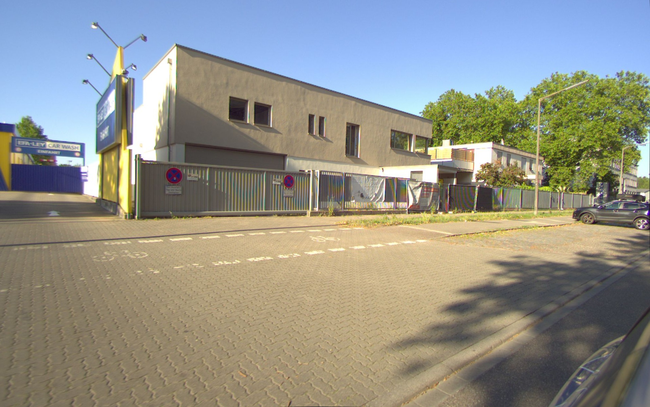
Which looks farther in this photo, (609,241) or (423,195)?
(423,195)

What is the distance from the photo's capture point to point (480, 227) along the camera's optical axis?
13.6 metres

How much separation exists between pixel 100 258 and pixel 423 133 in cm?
2746

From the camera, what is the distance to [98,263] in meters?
5.67

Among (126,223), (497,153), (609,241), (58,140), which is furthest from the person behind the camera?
(497,153)

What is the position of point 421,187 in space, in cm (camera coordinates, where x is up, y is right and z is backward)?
(72, 625, -2077)

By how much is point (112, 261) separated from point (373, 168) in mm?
21344

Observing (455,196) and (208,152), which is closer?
(208,152)

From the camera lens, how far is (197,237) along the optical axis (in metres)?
8.48

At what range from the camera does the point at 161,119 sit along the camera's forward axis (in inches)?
713

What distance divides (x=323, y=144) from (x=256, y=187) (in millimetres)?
8905

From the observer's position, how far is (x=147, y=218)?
1127 cm

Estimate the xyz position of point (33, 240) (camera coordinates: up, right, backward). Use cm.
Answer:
(-82, -608, -712)

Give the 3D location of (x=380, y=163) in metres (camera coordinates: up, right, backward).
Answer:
(2.65, 4.57, -25.84)

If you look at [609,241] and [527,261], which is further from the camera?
[609,241]

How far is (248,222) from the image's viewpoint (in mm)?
11740

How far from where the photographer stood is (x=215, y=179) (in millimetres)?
13216

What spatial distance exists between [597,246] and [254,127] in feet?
52.4

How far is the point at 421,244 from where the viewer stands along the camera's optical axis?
9298mm

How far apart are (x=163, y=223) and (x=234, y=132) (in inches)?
350

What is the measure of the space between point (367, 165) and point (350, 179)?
828 cm

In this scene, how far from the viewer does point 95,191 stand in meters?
18.6

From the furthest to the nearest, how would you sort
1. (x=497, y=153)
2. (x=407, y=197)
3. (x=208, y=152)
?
(x=497, y=153), (x=407, y=197), (x=208, y=152)
